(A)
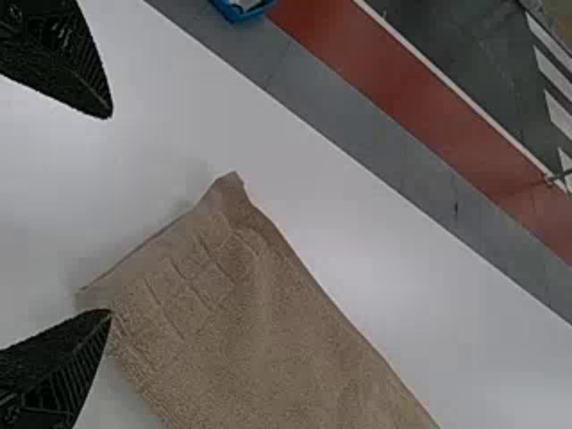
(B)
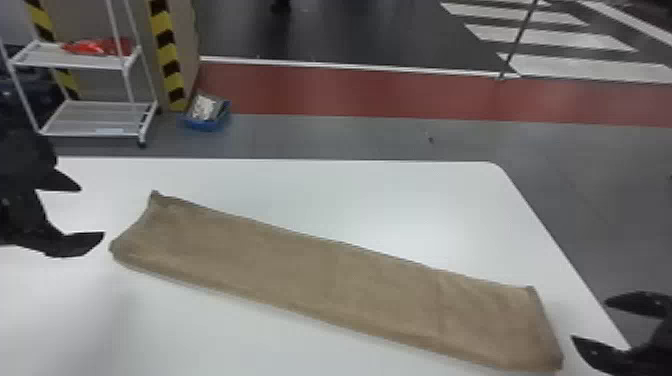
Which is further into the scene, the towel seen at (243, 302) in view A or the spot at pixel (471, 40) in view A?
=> The spot at pixel (471, 40) in view A.
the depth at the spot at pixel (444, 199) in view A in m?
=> 2.18 meters.
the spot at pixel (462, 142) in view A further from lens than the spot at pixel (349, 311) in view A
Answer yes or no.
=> Yes.
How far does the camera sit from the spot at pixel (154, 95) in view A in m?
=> 0.34 meters.
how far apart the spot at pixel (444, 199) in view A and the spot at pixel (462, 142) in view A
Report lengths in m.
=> 0.61 meters.
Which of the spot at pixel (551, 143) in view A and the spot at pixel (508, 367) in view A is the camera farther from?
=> The spot at pixel (551, 143) in view A.
